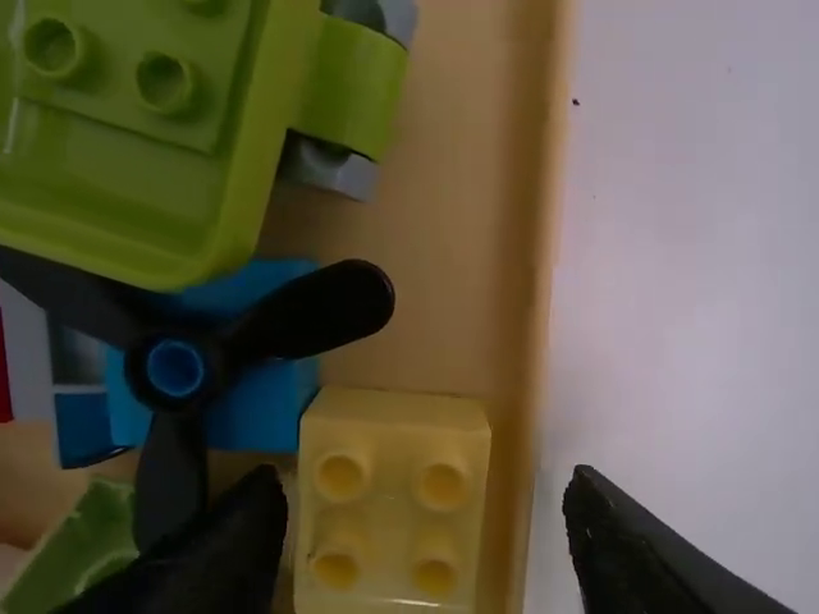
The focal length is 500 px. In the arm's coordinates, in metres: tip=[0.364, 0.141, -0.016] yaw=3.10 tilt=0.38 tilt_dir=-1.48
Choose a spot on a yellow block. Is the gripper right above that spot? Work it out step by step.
Yellow block: pixel (393, 500)
Going straight down, the gripper lands at: (423, 493)
Error right in the picture ≈ -0.004 m
Error up in the picture ≈ 0.004 m
Picture right, in the arm's axes = (cos(yaw), sin(yaw)) = (cos(3.10), sin(3.10)) = (-0.999, 0.042)
Picture up, in the arm's axes = (-sin(yaw), cos(yaw)) = (-0.042, -0.999)
Move = error right × picture right + error up × picture up = -0.004 × (-0.999, 0.042) + 0.004 × (-0.042, -0.999) = (0.004, -0.004) m
Target = tip + move = (0.364, 0.141) + (0.004, -0.004) = (0.368, 0.137) m
Distance to move = √(0.004² + (-0.004)²) = 0.006 m
Lined up (within 0.02 m)? 0.006 < 0.02, so yes
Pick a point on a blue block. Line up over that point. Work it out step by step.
Blue block: pixel (262, 407)
Going straight down, the gripper lands at: (423, 493)
Error right in the picture ≈ -0.026 m
Error up in the picture ≈ 0.020 m
Picture right, in the arm's axes = (cos(yaw), sin(yaw)) = (cos(3.10), sin(3.10)) = (-0.999, 0.042)
Picture up, in the arm's axes = (-sin(yaw), cos(yaw)) = (-0.042, -0.999)
Move = error right × picture right + error up × picture up = -0.026 × (-0.999, 0.042) + 0.020 × (-0.042, -0.999) = (0.025, -0.021) m
Target = tip + move = (0.364, 0.141) + (0.025, -0.021) = (0.389, 0.120) m
Distance to move = √(0.025² + (-0.021)²) = 0.033 m
Lined up before the move (within 0.02 m)? 0.033 ≥ 0.02, so no
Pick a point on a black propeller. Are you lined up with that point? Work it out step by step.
Black propeller: pixel (309, 311)
Going straight down, the gripper lands at: (423, 493)
Error right in the picture ≈ -0.017 m
Error up in the picture ≈ 0.036 m
Picture right, in the arm's axes = (cos(yaw), sin(yaw)) = (cos(3.10), sin(3.10)) = (-0.999, 0.042)
Picture up, in the arm's axes = (-sin(yaw), cos(yaw)) = (-0.042, -0.999)
Move = error right × picture right + error up × picture up = -0.017 × (-0.999, 0.042) + 0.036 × (-0.042, -0.999) = (0.015, -0.037) m
Target = tip + move = (0.364, 0.141) + (0.015, -0.037) = (0.379, 0.104) m
Distance to move = √(0.015² + (-0.037)²) = 0.040 m
Lined up (within 0.02 m)? 0.040 ≥ 0.02, so no
